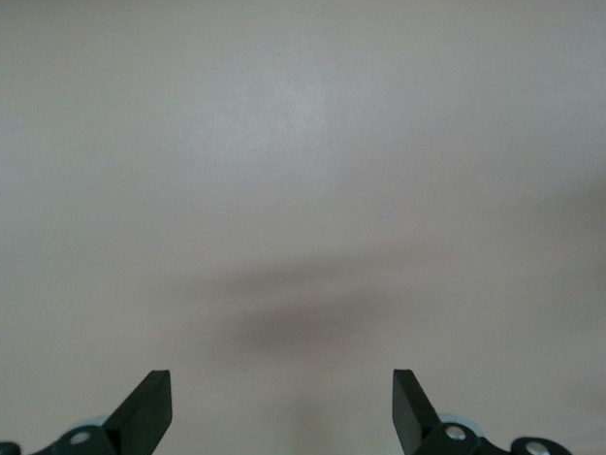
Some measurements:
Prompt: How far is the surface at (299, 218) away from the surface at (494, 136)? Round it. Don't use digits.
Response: thirteen inches

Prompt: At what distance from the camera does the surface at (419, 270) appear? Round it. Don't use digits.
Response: twenty-three inches

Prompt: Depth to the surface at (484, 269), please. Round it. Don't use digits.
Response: twenty-three inches

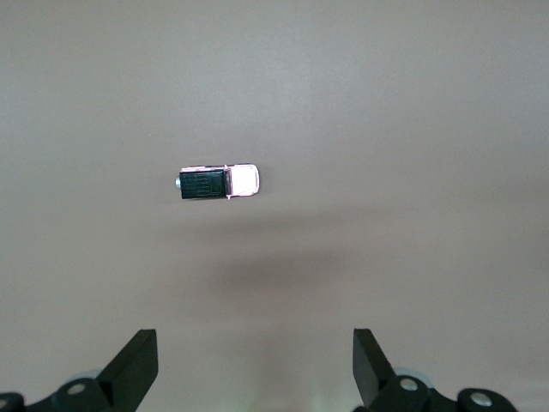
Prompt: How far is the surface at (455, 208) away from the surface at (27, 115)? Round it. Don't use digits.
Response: twenty-nine inches

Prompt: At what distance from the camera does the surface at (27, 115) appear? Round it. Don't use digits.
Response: twenty-one inches

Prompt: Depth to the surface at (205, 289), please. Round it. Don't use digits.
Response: twenty-four inches

